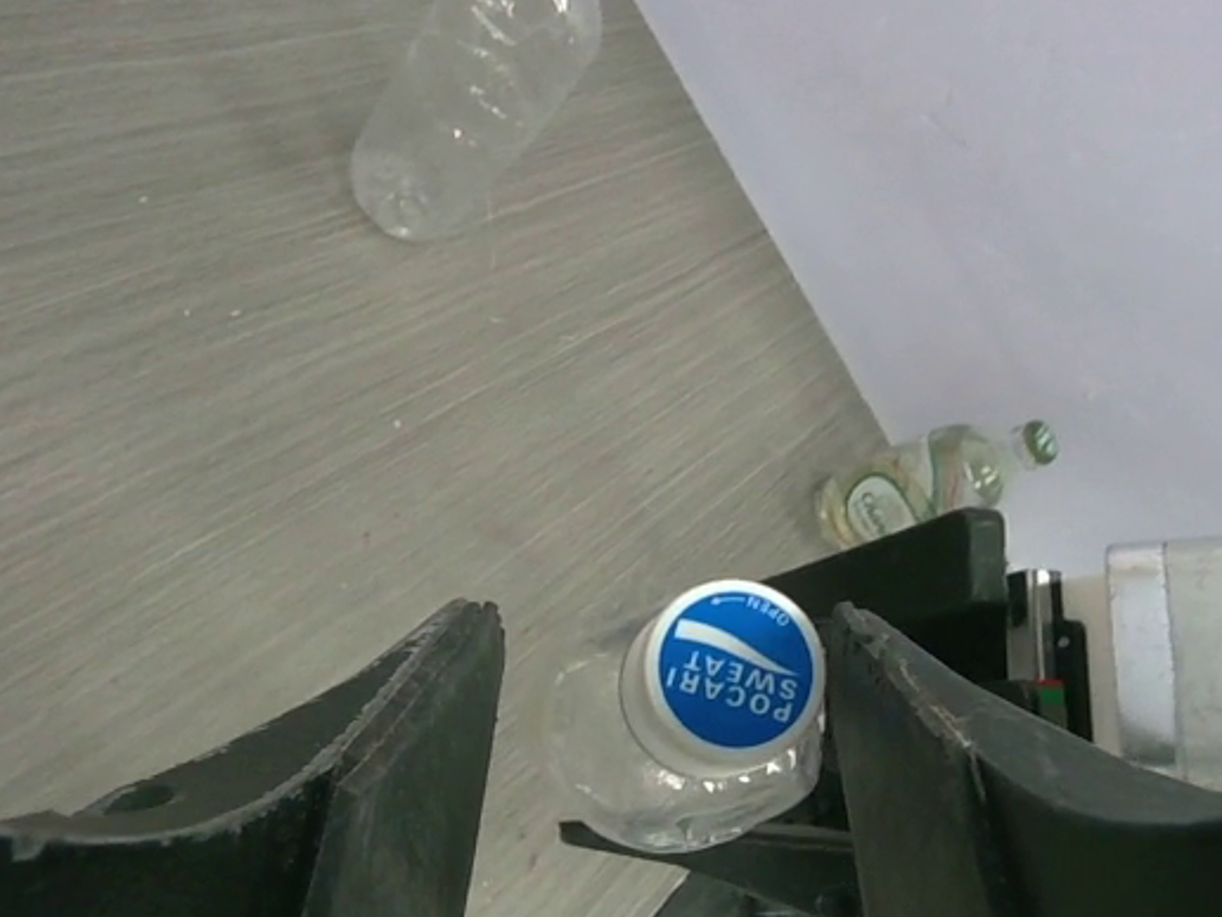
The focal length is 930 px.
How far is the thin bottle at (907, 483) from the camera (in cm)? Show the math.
Actual size ≈ 16.5 cm
Edges: (818, 509), (1055, 442)
Size in pixels = √((1055 - 818)² + (509 - 442)²) = 246 px
Depth = focal length · actual size / size in pixels = 930 · 16.5 / 246 = 62.4 cm
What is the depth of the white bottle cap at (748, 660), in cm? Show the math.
Actual size ≈ 3.3 cm
Edges: (643, 743), (805, 616)
Size in pixels = √((805 - 643)² + (743 - 616)²) = 206 px
Depth = focal length · actual size / size in pixels = 930 · 3.3 / 206 = 14.9 cm
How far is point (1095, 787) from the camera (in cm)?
7.5
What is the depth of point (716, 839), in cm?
22.2
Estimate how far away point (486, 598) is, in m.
0.483
